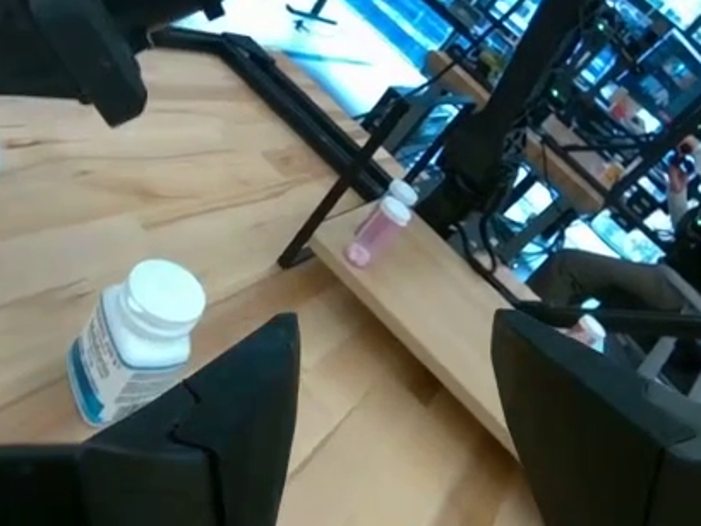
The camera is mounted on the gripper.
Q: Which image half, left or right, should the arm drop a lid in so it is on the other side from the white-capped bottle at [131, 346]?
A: Right
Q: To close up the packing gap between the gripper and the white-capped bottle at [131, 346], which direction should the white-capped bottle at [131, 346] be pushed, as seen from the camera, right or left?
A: Right
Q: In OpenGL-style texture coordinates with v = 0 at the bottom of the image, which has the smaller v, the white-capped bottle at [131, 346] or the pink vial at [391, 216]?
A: The white-capped bottle
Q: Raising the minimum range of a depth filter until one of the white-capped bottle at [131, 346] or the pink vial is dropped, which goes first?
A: The white-capped bottle
